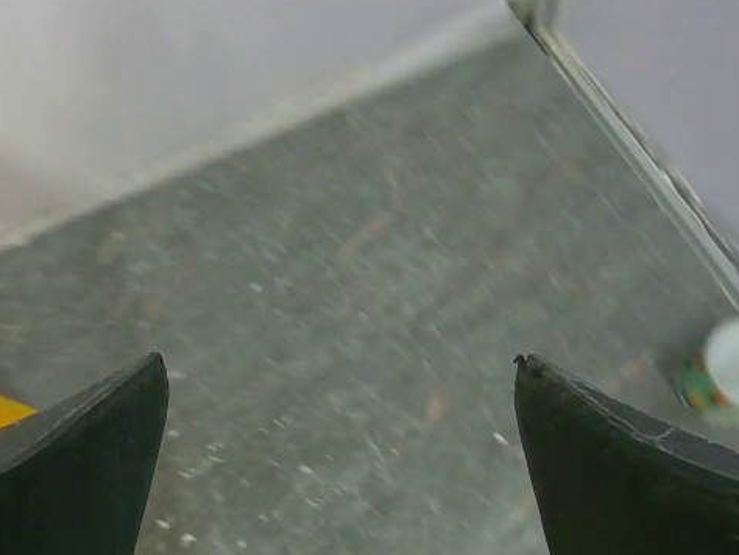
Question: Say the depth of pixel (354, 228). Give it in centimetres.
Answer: 59 cm.

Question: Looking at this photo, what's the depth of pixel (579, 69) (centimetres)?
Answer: 66 cm.

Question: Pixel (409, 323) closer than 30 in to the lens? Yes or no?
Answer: Yes.

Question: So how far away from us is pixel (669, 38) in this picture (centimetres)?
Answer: 54 cm.

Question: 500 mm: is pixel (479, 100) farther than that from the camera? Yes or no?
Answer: Yes.

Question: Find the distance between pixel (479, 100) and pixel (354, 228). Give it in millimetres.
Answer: 193 mm.

